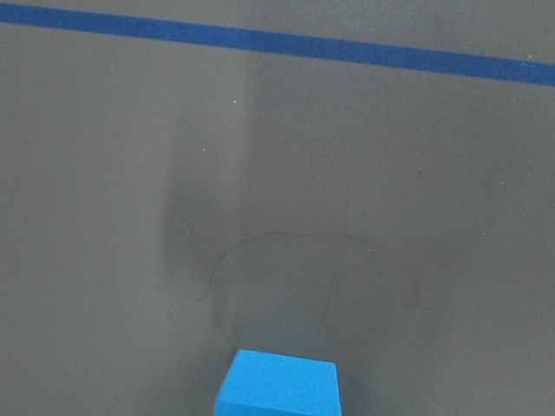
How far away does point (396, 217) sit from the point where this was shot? ~7.8 inches
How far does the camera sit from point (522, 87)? ~7.5 inches
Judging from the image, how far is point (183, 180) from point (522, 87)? ~6.8 inches
